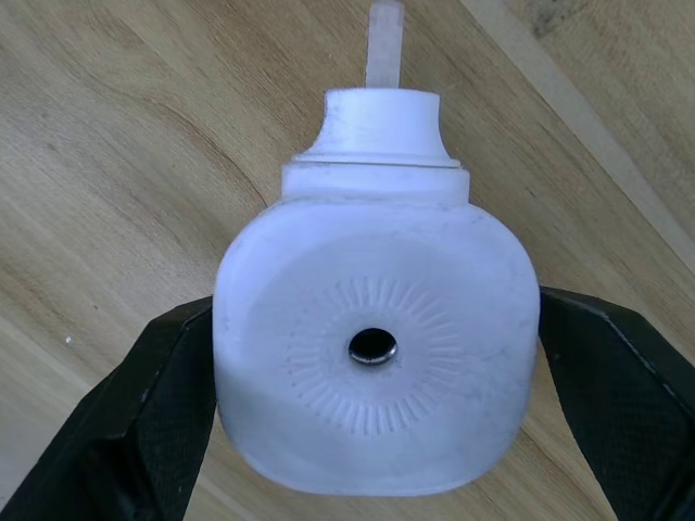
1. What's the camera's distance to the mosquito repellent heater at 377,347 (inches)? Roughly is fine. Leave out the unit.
3
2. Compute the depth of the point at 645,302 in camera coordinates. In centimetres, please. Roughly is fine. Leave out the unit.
12
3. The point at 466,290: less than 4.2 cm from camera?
No.
